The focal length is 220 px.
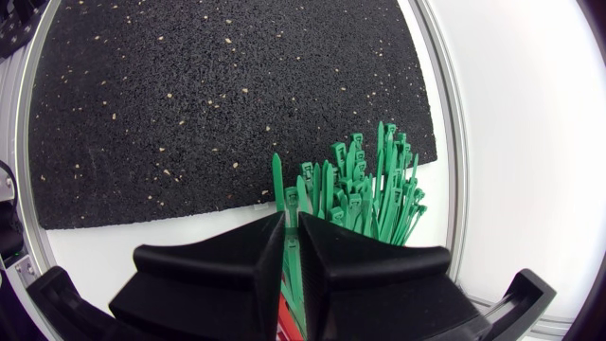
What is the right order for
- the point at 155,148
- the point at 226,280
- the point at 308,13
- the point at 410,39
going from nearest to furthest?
the point at 226,280, the point at 155,148, the point at 308,13, the point at 410,39

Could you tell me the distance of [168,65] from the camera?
16.5 cm

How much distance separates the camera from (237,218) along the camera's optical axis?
0.199 meters

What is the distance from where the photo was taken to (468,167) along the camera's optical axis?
34.7 cm

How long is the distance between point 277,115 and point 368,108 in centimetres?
12.2

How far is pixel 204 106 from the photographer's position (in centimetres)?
18.1

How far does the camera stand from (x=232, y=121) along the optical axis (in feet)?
0.629

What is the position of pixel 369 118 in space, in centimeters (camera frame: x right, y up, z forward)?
(9.5, 5.2, 25.7)

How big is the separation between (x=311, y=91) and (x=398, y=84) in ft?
0.508

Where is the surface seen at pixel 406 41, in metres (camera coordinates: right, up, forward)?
(0.202, 0.213, 0.306)

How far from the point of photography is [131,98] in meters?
0.152

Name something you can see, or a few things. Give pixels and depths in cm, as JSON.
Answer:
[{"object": "mat", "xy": [190, 105], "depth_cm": 17.6}]

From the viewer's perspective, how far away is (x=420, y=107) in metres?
0.307

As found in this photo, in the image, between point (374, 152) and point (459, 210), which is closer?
point (374, 152)

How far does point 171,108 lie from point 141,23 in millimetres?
111

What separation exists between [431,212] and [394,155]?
0.281m

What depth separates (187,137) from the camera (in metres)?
0.175

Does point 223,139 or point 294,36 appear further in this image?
point 294,36
